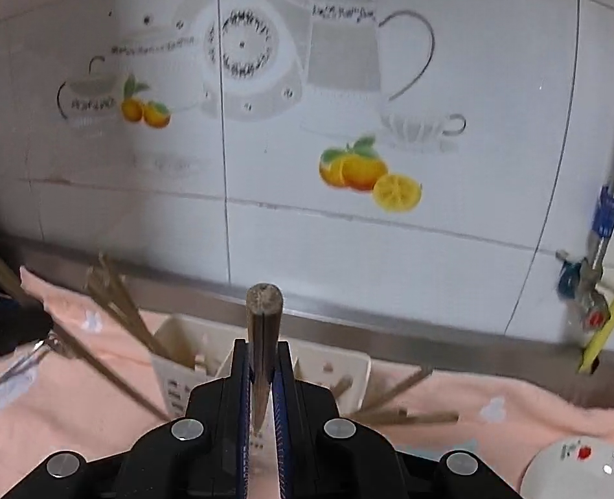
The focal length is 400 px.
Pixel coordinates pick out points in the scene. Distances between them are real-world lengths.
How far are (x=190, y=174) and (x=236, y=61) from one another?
133 mm

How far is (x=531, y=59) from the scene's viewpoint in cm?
27.6

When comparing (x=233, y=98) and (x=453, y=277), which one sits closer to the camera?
(x=233, y=98)

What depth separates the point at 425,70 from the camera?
30.7 cm

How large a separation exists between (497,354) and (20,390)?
581 mm

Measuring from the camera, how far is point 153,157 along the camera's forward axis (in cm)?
41.1

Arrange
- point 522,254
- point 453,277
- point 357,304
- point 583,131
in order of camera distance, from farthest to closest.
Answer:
point 357,304 → point 453,277 → point 522,254 → point 583,131

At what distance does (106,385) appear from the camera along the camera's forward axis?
17.31 inches

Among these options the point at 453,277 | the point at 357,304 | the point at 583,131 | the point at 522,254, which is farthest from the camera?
the point at 357,304

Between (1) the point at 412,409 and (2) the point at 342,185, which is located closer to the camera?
(2) the point at 342,185

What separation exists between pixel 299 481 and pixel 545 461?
0.438 m

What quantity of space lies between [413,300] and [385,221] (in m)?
0.095

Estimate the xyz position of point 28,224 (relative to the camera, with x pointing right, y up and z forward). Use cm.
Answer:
(-43.9, 4.1, 52.2)

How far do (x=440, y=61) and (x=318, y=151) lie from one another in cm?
14.2

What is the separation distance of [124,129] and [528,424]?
1.937 feet

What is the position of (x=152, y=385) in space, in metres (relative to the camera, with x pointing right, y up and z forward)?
(-0.191, -0.172, 0.455)

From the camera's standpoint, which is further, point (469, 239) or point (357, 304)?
point (357, 304)

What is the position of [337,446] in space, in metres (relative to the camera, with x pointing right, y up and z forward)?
(0.007, -0.041, 0.076)

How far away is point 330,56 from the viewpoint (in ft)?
1.053

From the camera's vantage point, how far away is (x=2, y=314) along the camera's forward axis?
135 millimetres

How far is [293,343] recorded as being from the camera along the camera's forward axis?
0.356 metres

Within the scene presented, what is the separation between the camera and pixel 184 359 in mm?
382

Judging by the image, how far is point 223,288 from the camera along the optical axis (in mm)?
462
